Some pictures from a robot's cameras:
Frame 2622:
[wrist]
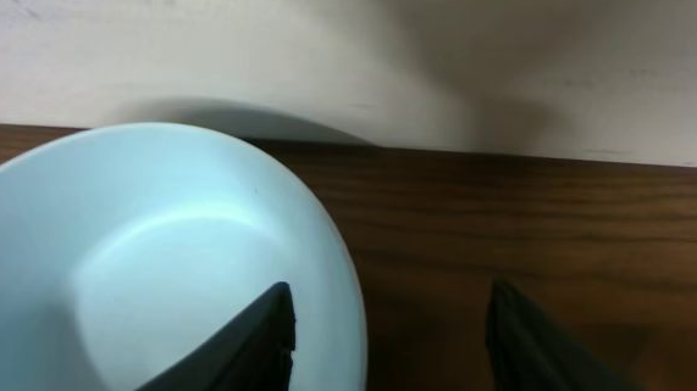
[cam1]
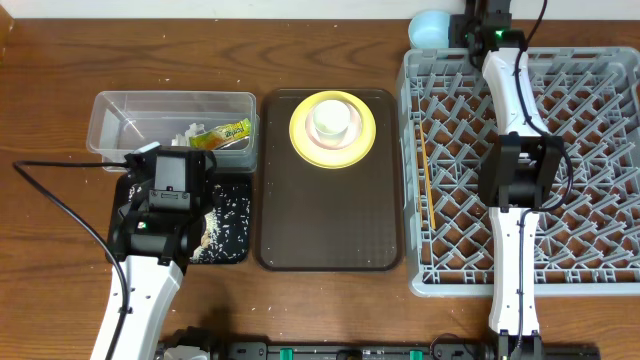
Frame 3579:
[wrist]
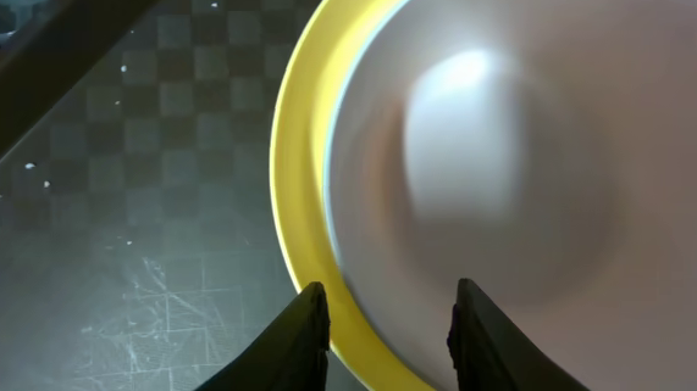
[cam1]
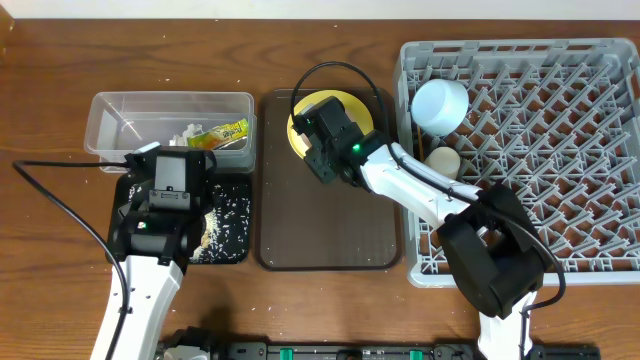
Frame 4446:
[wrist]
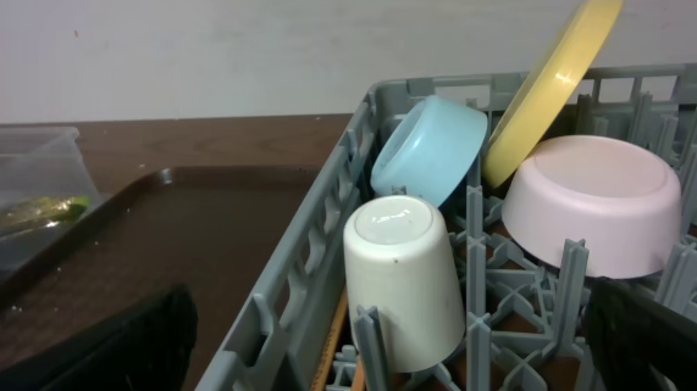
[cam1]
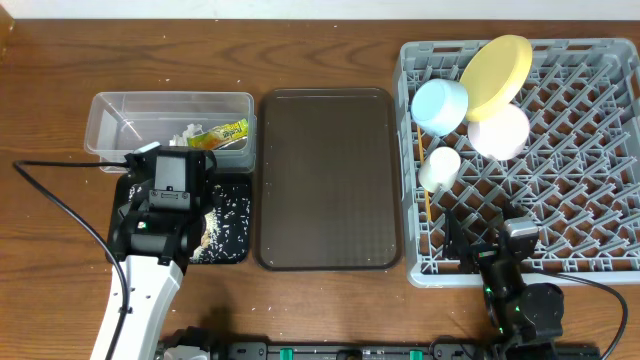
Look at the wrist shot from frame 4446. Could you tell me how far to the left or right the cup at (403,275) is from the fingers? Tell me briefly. Best guess: 0.4 inches right.
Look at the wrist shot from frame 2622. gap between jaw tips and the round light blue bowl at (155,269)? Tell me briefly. 3.7 inches in a straight line.
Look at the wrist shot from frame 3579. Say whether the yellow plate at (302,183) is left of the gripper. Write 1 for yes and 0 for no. 1
